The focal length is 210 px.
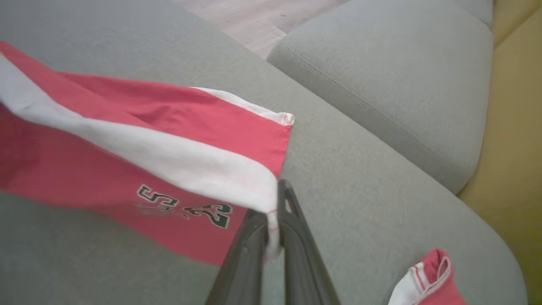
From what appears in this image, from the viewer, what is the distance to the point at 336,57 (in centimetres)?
48.2

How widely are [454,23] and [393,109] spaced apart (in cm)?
79.2

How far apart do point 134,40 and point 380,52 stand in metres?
0.541

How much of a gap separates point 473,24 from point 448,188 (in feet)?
3.347

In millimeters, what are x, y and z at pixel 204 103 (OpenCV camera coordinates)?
(-88, -87, 272)

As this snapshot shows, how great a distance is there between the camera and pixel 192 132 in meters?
0.244

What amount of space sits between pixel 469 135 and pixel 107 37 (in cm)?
74.2

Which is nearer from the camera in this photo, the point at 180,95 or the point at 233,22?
the point at 180,95

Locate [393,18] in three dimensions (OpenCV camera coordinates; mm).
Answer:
(406, -502, 672)

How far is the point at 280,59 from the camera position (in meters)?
0.491

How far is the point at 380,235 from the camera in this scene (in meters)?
0.250

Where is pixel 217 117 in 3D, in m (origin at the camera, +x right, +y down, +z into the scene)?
(-0.068, -0.065, 0.263)

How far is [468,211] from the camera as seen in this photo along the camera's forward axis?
13.16 inches

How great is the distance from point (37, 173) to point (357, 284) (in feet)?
0.962

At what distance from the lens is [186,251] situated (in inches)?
7.32

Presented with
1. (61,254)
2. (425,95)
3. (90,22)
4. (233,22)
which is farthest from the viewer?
(233,22)

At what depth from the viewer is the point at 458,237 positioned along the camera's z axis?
288 mm

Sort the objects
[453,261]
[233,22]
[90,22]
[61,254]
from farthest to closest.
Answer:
[233,22]
[90,22]
[453,261]
[61,254]

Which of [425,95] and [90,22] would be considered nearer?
[90,22]

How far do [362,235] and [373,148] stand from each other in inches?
6.12

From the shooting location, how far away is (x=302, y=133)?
0.302 m

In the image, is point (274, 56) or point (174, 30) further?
point (274, 56)

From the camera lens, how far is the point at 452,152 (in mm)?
430
